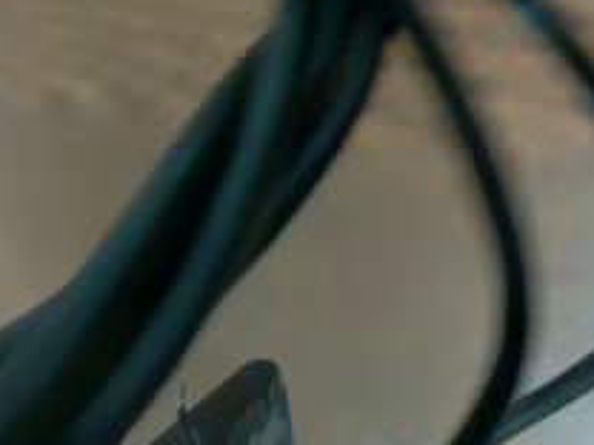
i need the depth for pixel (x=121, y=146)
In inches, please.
The camera is 16.6 inches from pixel (x=121, y=146).

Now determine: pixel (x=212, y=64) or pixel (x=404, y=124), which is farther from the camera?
The farther one is pixel (x=212, y=64).

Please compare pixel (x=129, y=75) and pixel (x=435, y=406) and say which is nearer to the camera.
Closer: pixel (x=435, y=406)

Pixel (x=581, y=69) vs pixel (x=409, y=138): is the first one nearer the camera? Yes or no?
yes

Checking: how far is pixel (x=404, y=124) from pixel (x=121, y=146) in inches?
~6.2 inches

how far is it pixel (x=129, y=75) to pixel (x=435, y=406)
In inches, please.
Roughly 7.6 inches.

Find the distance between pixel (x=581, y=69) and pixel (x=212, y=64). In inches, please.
I get 6.3 inches.

